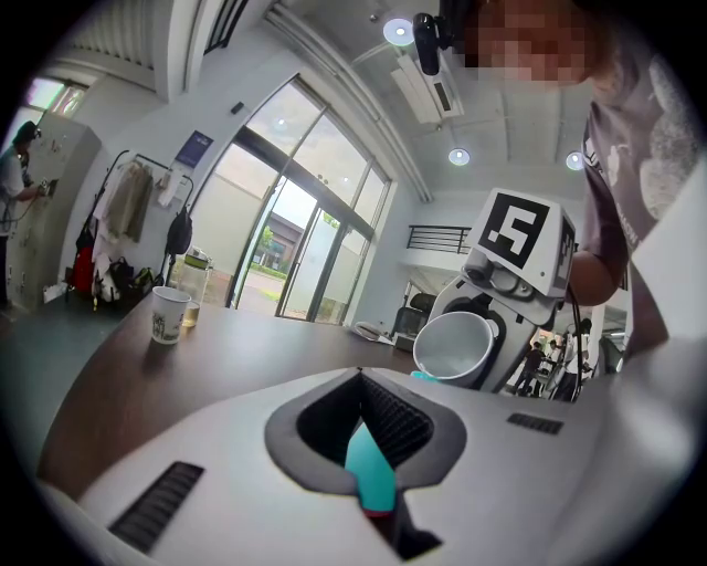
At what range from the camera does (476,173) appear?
12.273 ft

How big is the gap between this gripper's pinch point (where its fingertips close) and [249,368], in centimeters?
27.4

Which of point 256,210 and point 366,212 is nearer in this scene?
point 256,210

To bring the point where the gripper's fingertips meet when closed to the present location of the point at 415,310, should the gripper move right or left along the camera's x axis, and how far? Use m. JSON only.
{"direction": "right", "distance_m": 0.585}

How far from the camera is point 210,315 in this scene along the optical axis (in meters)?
0.396

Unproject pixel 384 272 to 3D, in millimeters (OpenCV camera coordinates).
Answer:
(769, -289, 4357)

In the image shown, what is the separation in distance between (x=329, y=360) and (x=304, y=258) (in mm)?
2758

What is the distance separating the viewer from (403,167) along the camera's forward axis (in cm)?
384.7

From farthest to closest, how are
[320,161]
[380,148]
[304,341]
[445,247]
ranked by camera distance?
[445,247] → [380,148] → [320,161] → [304,341]

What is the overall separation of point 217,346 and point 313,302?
3.023 metres

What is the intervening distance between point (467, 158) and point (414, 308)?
13.204 ft

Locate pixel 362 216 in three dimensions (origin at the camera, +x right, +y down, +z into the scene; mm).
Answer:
(168, -1617, 3833)

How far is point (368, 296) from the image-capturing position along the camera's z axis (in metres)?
4.046

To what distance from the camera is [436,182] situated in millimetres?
4499

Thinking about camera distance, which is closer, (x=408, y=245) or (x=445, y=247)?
(x=445, y=247)

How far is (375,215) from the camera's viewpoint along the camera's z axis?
410.7 cm

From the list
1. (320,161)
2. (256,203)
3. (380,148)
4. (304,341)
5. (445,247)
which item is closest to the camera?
(304,341)

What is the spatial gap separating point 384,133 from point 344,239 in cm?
264.5

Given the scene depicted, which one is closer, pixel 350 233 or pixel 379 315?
pixel 350 233

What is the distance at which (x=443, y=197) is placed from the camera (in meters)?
4.473

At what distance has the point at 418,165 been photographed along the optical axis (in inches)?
164.73

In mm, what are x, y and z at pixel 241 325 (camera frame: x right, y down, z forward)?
(-342, 126, 434)

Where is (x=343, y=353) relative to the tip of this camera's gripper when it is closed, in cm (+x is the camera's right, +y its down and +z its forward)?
(-5.0, 17.5, 41.0)

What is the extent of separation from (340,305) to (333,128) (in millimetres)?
3889

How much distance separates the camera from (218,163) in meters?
1.616

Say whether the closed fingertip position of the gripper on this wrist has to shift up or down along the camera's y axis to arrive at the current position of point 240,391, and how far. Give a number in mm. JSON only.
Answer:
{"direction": "down", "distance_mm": 107}

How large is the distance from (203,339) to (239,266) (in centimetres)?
239.2
